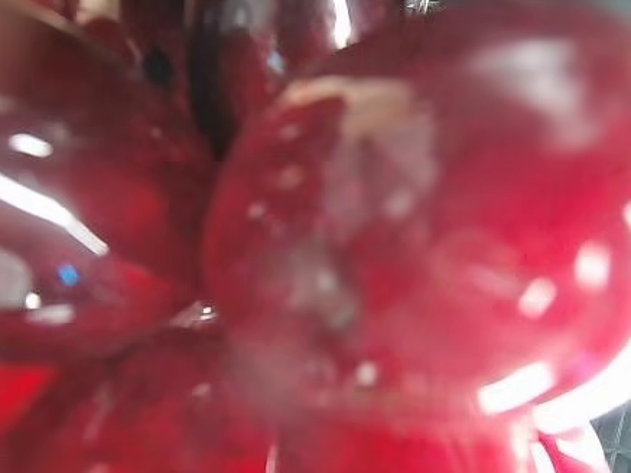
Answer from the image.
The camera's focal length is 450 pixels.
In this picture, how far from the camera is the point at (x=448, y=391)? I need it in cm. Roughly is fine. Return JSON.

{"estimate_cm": 5}

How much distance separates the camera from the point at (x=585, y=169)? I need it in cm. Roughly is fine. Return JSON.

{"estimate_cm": 6}

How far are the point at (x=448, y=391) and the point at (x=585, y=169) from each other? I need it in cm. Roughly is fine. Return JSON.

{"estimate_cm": 3}

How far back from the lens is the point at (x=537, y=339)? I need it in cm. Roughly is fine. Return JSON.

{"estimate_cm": 5}

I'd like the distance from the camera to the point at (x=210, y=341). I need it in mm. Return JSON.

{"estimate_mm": 59}

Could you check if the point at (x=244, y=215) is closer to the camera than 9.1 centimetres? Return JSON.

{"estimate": true}

